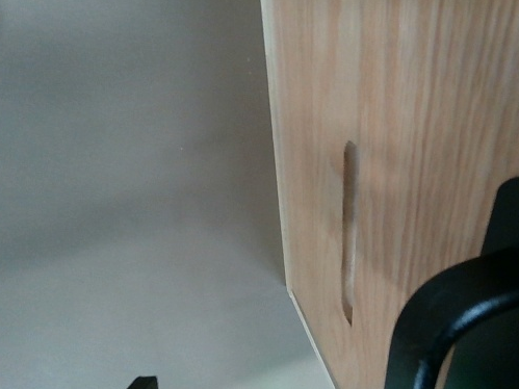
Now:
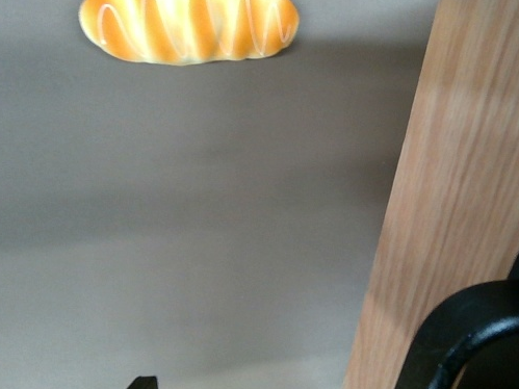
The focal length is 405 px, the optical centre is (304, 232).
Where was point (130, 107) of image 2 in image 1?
out of view
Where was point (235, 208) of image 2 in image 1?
[23, 234]
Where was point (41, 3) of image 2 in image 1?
out of view
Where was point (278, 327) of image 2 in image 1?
[142, 340]
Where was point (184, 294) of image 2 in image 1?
[11, 332]
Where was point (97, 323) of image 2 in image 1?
out of view
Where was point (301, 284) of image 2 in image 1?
[146, 294]
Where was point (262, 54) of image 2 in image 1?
out of view
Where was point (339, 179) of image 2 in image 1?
[136, 178]
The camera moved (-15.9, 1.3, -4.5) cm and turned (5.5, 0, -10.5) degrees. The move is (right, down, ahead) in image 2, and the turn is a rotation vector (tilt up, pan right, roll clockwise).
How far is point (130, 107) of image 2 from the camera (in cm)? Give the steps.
In image 1: out of view, so can't triangulate
Estimated depth ≈ 29.8 cm
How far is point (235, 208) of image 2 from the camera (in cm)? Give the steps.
In image 1: (23, 234)
Lens distortion: small
With the camera's turn undone = (23, 234) rotated by (-5.5, 0, 10.5) degrees = (24, 221)
Disparity in x = 24 − 235 = -211 px
Pixels from centre = 24 − 304 = -280 px
Depth = (focal length × move right − pixels from centre × move ahead) / disparity = (405 × (-15.9) − (-280) × (-4.5)) / (-211) = (-6439.5 − 1260) / (-211) = -7699.5 / (-211) = 36.5 cm
